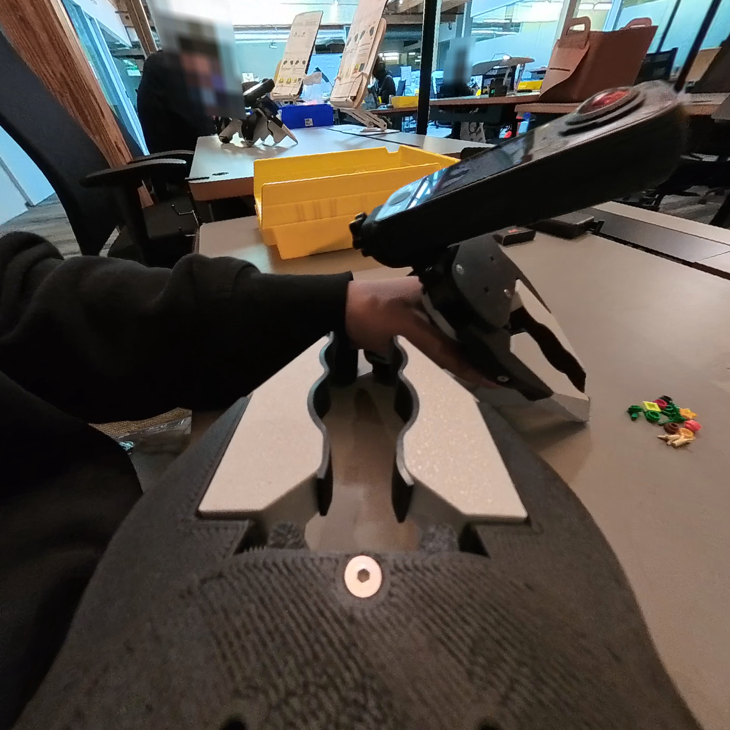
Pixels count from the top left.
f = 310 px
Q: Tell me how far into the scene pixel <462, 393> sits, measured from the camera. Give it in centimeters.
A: 9.6
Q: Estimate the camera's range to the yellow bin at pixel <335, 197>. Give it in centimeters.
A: 41.7
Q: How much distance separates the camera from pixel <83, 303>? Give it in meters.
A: 0.199
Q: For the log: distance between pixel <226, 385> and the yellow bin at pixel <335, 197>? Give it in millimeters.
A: 316
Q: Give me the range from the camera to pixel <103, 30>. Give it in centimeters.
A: 479.5
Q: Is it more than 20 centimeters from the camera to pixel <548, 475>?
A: no
